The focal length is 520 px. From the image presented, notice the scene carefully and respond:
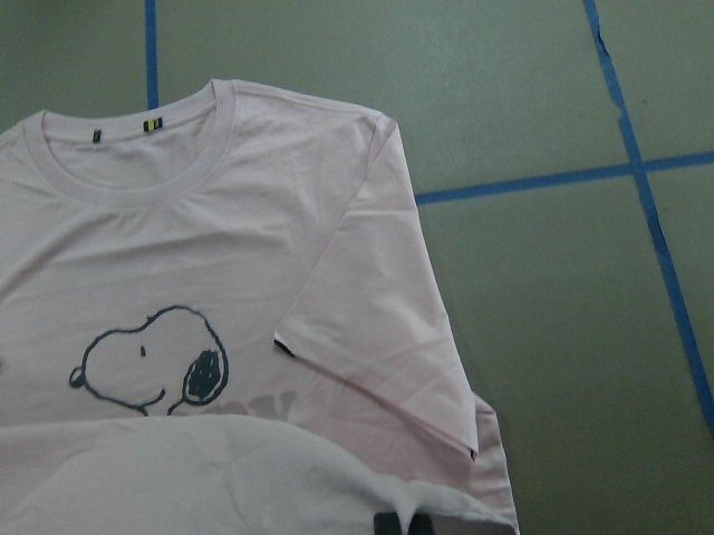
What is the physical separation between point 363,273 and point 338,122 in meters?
0.137

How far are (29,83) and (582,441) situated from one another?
1.822 ft

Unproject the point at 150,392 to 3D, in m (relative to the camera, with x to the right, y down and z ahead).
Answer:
(-0.157, 0.096, 0.390)

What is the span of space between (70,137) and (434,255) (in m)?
0.333

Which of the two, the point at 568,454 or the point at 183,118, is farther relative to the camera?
the point at 183,118

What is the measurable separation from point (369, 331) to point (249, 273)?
10.7cm

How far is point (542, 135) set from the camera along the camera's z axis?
43.1cm

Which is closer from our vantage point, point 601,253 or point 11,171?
point 601,253

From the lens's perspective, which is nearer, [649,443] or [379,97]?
[649,443]

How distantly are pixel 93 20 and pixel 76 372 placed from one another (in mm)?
328

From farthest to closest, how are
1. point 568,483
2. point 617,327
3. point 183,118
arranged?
1. point 183,118
2. point 617,327
3. point 568,483

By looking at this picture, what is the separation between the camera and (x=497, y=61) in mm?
453

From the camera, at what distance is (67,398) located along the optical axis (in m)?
0.392

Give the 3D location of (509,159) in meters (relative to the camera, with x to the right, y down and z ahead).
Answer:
(0.125, -0.088, 0.427)

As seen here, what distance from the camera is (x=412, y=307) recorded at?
0.397 meters

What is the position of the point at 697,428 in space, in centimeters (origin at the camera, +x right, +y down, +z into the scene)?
(24.1, 11.6, 36.5)

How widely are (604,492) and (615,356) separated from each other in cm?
9.5

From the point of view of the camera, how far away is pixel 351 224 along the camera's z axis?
41.7 cm

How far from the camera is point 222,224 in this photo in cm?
42.3

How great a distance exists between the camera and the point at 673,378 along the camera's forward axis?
0.374m

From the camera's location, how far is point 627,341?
1.256ft

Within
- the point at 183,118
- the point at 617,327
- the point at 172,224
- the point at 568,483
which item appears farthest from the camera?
the point at 183,118

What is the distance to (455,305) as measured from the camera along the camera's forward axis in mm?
397
